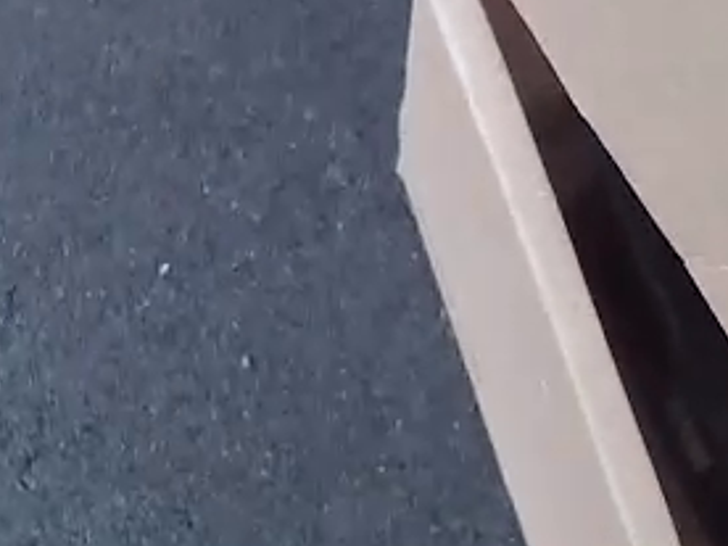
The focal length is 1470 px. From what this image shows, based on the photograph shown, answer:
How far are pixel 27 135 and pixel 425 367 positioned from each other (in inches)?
3.35

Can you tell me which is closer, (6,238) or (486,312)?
(486,312)

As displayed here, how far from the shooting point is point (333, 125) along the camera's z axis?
10.47 inches

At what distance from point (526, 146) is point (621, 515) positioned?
0.048 metres

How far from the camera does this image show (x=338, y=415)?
253mm

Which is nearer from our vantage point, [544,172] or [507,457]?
[544,172]

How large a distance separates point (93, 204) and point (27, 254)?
0.015 metres

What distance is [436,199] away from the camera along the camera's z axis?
233 mm

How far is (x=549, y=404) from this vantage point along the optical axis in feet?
0.628

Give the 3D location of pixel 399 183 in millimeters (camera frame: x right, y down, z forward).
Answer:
(6, -16, 264)

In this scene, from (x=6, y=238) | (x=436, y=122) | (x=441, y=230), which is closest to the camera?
(x=436, y=122)

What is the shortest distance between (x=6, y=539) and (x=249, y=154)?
0.083 meters

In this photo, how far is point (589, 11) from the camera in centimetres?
18.0

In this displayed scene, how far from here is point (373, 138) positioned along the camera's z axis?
26.6 centimetres

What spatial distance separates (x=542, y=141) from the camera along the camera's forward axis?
185 mm

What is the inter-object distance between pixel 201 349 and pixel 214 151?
37mm

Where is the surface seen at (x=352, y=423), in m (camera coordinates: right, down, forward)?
(-0.002, 0.026, 0.253)

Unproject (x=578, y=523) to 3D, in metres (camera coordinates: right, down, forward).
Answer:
(0.029, 0.035, 0.198)

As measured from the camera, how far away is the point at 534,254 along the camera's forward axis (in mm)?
179

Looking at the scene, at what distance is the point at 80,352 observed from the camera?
10.03 inches

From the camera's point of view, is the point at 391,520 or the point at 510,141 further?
the point at 391,520

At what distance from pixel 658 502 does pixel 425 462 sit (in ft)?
0.286

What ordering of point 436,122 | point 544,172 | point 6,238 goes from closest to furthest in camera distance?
1. point 544,172
2. point 436,122
3. point 6,238
